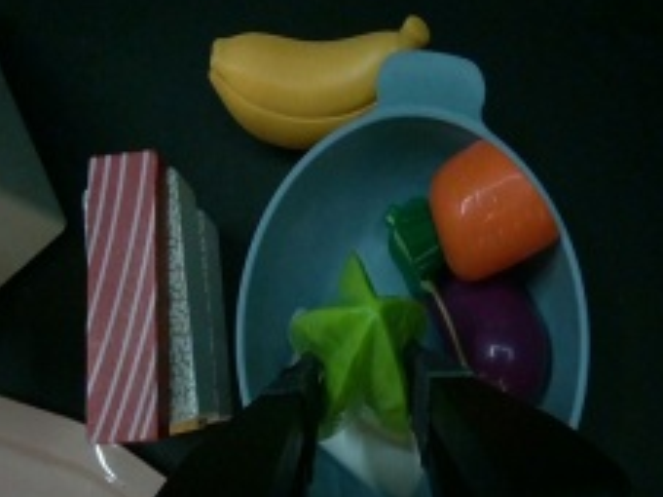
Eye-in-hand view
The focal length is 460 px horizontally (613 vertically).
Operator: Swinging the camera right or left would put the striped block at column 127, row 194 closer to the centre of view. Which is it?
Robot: left
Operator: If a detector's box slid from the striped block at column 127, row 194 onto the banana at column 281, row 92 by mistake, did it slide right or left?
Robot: right
